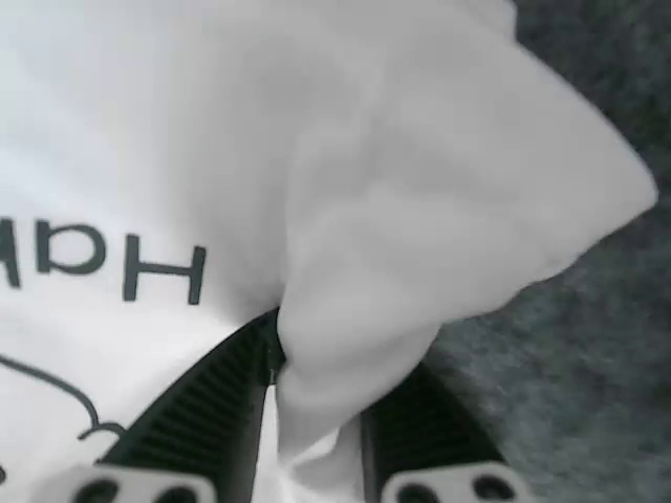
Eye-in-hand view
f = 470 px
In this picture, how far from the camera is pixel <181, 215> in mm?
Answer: Approximately 138 mm
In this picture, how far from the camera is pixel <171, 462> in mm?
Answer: Approximately 102 mm
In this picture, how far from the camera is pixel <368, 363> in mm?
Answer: Approximately 141 mm
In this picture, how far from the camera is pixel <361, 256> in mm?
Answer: Approximately 137 mm
